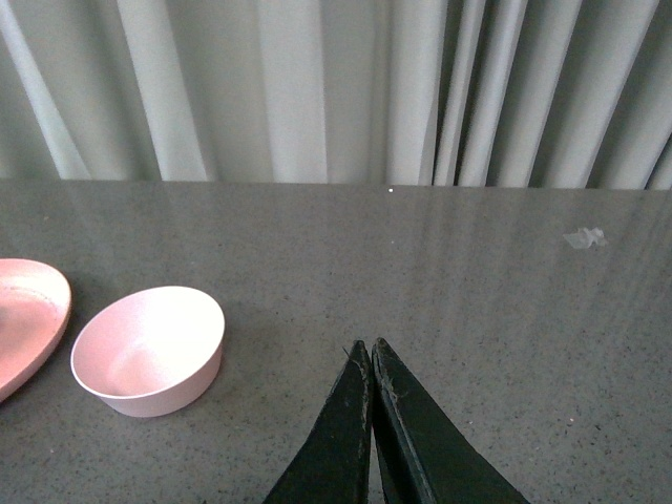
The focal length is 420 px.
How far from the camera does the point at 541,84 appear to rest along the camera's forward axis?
1.820ft

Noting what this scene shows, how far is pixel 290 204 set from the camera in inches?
24.74

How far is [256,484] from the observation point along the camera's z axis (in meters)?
0.28

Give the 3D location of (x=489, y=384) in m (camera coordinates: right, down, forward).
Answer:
(0.130, 0.108, 0.353)

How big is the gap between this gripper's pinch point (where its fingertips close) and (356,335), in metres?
0.30

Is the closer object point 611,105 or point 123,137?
point 611,105

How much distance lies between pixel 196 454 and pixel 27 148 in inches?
26.66

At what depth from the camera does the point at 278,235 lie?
552 mm

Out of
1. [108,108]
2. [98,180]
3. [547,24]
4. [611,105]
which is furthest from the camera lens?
[98,180]

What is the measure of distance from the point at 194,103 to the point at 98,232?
234 mm

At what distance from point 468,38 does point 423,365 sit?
0.41 metres

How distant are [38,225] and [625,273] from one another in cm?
76.2

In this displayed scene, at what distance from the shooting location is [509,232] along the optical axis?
0.56 meters

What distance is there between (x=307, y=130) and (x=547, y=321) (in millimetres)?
409

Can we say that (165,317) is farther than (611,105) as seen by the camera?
No

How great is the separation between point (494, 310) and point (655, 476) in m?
0.18

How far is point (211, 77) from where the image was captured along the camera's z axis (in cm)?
61.5

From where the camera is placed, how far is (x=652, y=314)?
0.42m

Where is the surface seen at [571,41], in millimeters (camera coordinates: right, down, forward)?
(308, -283, 542)

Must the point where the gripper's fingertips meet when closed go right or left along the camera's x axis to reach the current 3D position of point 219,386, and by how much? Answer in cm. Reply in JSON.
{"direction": "left", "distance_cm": 10.6}

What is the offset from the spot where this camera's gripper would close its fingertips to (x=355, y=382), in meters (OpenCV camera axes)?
(-0.004, 0.002, -0.019)

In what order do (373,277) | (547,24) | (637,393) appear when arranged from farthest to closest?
(547,24)
(373,277)
(637,393)

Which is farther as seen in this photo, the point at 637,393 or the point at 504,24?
the point at 504,24

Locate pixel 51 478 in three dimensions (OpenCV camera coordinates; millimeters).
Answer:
(-198, 154, 289)

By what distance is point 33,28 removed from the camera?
1.810ft

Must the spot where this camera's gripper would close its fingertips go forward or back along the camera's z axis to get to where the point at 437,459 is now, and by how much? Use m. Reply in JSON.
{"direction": "back", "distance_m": 0.037}

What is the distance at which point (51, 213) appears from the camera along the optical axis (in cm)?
60.8
